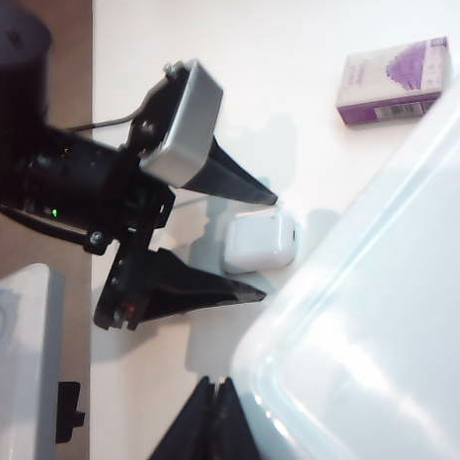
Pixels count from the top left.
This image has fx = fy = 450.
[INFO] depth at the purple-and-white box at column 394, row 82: 0.319 meters
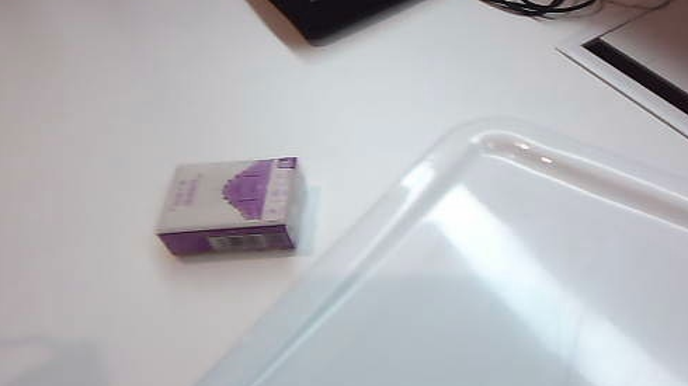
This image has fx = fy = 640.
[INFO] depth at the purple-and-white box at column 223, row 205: 0.357 meters
